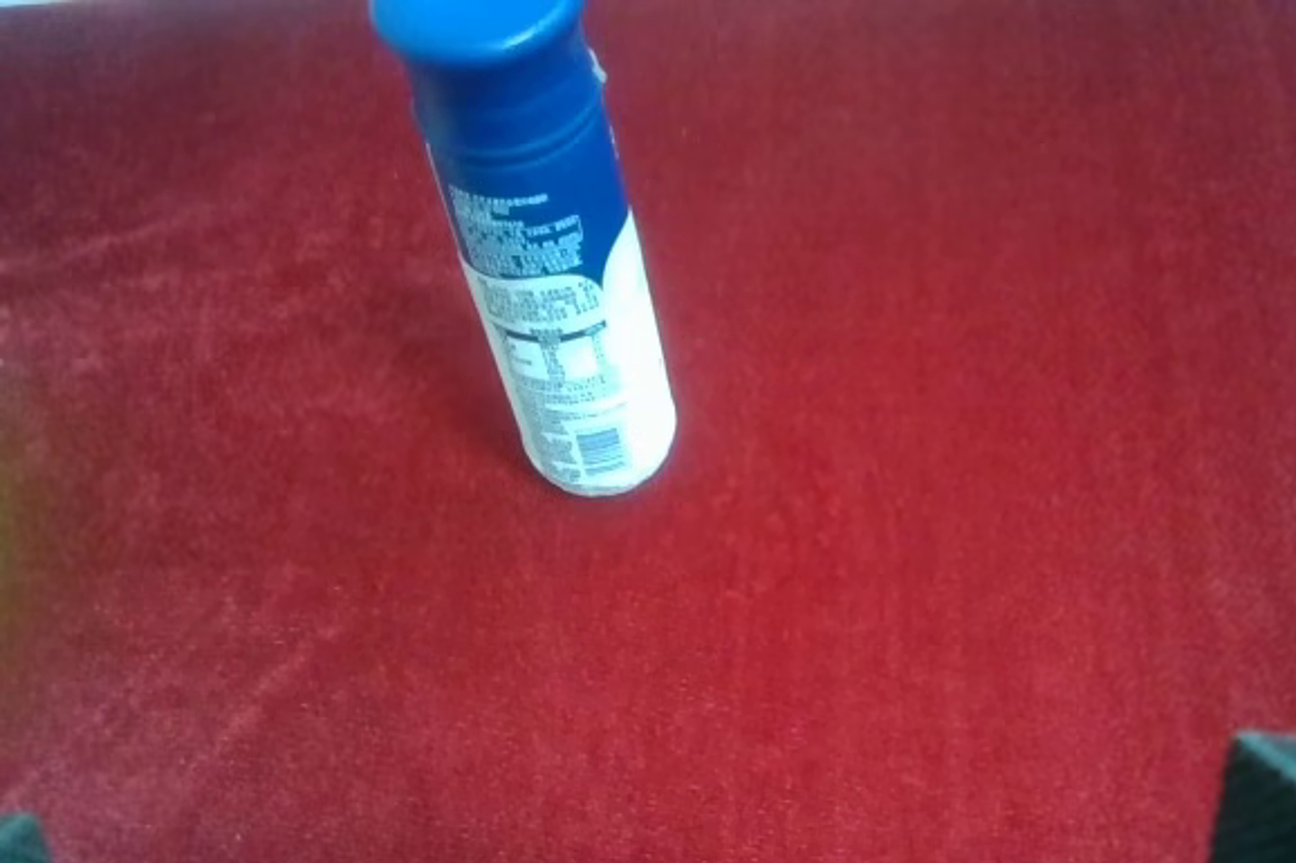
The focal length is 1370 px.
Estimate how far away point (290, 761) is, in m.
0.417
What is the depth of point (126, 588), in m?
0.457
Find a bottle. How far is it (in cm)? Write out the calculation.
Pixel: (550, 272)
Endpoints: (462, 259), (627, 201)
Size in pixels = sqrt((627 - 462)^2 + (259 - 201)^2) = 175 px
Physical size ≈ 4.8 cm
Distance from the camera = focal length * physical size / size in pixels = 1370 * 4.8 / 175 = 37.6 cm
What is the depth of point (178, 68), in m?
0.605
